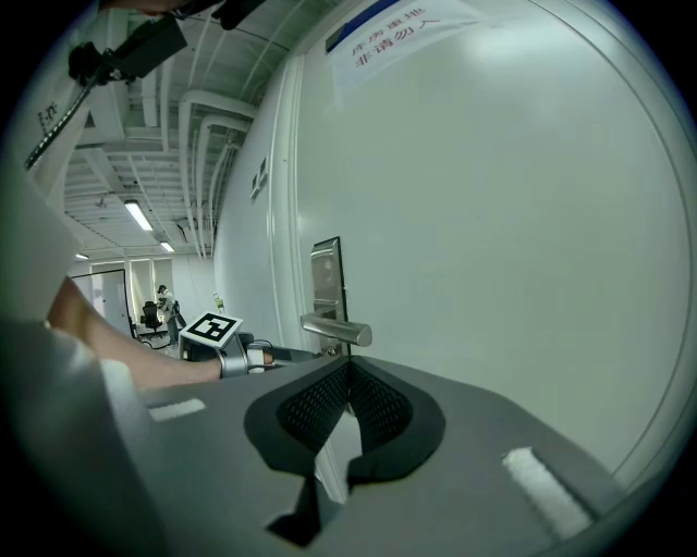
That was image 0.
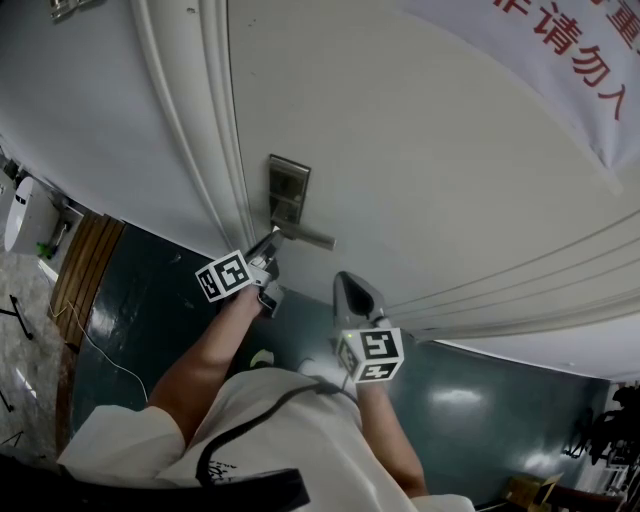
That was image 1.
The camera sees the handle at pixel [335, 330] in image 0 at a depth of 18.1 cm.
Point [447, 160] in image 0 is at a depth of 13.2 cm.
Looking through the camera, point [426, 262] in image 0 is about 16.4 cm away.
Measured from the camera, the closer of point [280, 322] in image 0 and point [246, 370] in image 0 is point [246, 370] in image 0.
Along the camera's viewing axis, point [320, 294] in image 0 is 28.7 cm out.
